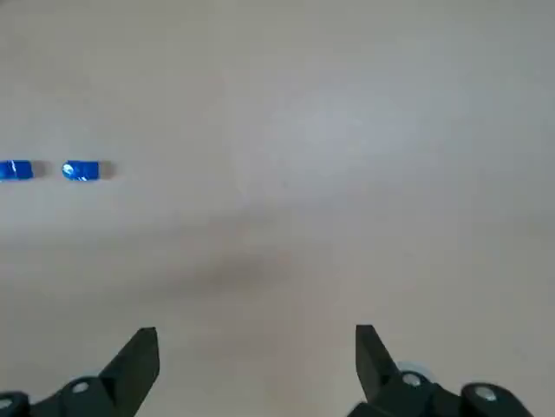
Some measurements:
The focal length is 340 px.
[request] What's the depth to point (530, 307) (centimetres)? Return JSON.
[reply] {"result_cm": 60.4}
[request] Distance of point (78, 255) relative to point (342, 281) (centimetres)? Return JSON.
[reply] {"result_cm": 48.0}
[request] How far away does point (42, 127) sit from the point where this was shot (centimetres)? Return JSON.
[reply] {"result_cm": 57.2}
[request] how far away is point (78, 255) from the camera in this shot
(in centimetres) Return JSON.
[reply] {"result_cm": 60.2}
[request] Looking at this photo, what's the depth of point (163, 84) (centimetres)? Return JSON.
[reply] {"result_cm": 56.3}
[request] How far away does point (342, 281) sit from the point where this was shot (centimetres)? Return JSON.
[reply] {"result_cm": 60.7}
